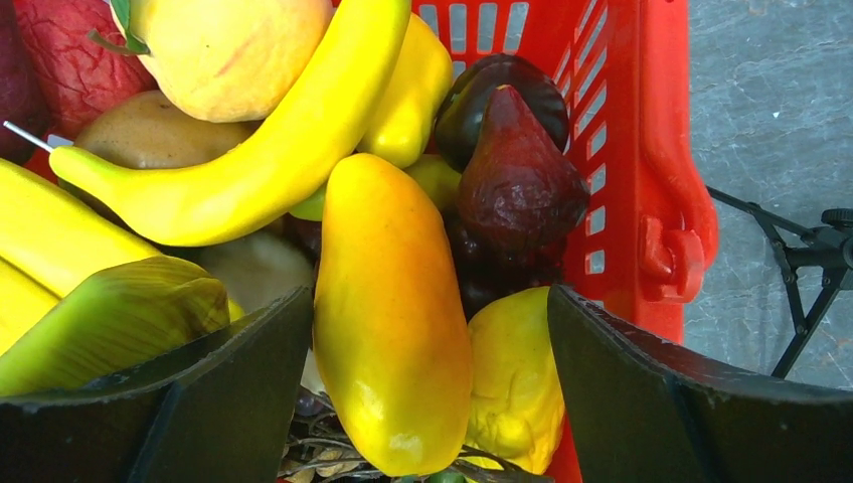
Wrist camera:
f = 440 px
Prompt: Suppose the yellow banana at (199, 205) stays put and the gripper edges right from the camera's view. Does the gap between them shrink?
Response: no

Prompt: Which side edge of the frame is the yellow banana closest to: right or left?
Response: left

